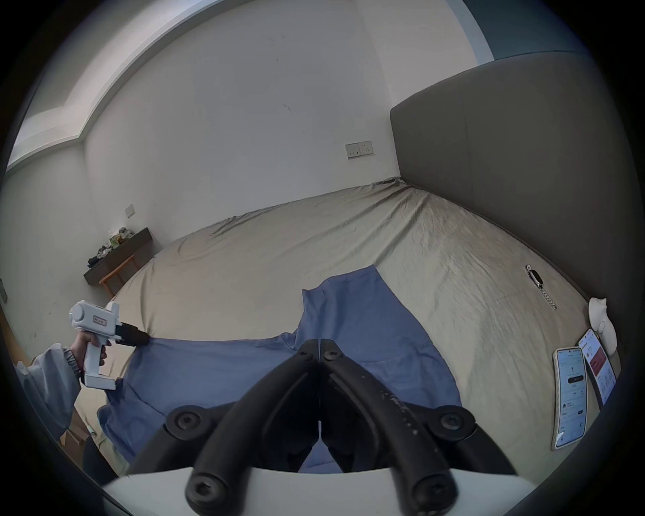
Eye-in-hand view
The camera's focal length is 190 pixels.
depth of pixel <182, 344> The picture puts pixel <182, 344> at a depth of 33.2 cm.
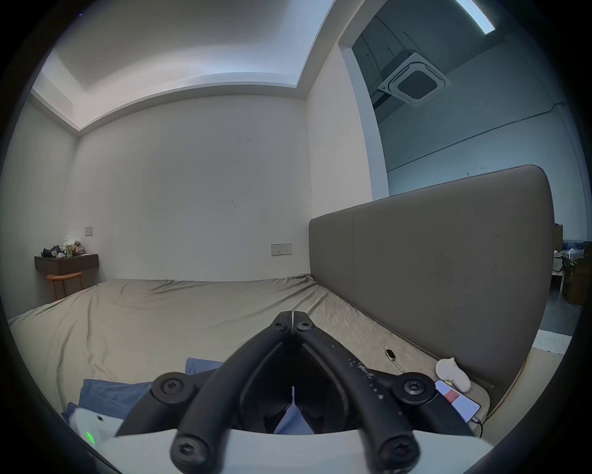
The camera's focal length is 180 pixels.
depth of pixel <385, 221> The picture puts pixel <385, 221> at a depth of 58.0 cm.
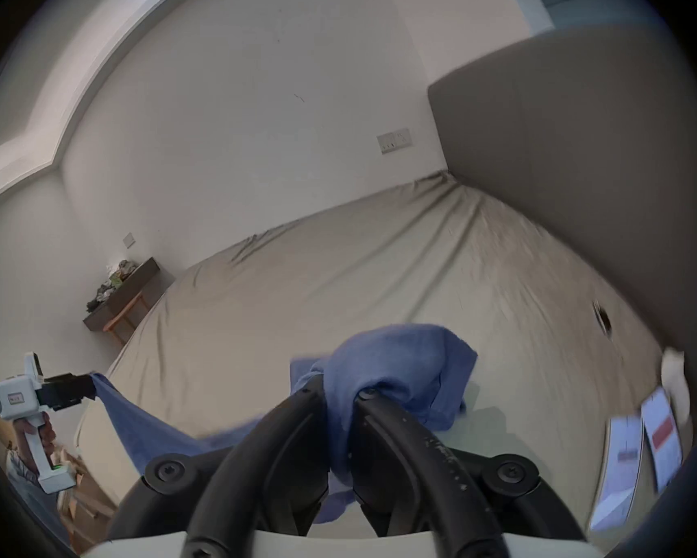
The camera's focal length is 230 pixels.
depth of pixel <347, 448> The picture puts pixel <347, 448> at a depth of 8.2 cm.
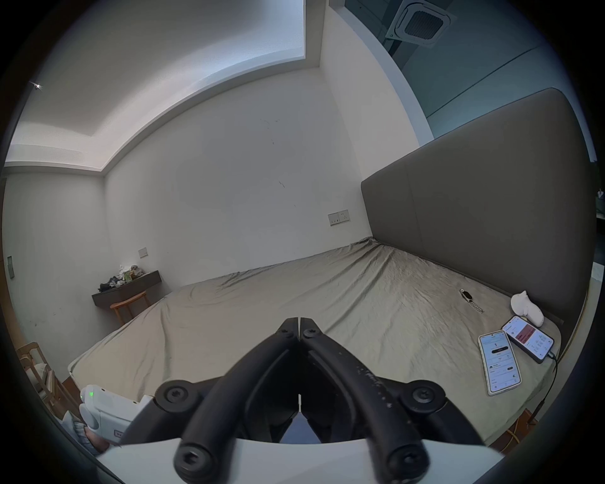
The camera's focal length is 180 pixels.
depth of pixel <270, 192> The picture puts pixel <270, 192> at a depth of 147.3 cm.
